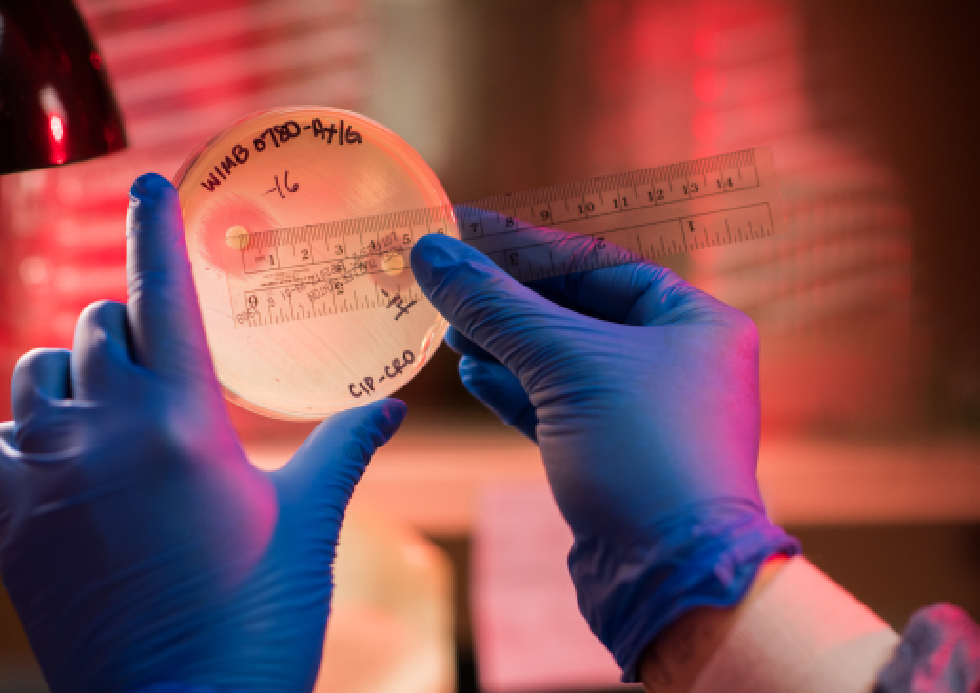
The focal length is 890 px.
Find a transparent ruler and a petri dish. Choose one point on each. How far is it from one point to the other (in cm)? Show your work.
Transparent ruler: pixel (509, 237), depth ≈ 26.9 cm
Petri dish: pixel (313, 259), depth ≈ 26.0 cm
Difference across the image ≈ 5.8 cm
Depth difference = 26.9 - 26.0 = 0.9 cm
Distance = √(difference across the image² + depth difference²) = √(5.8² + 0.9²) = 5.9 cm
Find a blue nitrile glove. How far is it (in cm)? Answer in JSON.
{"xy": [625, 427], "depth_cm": 23.2}
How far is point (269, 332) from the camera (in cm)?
26.2
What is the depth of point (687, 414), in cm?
23.5
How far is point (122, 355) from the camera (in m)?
0.223
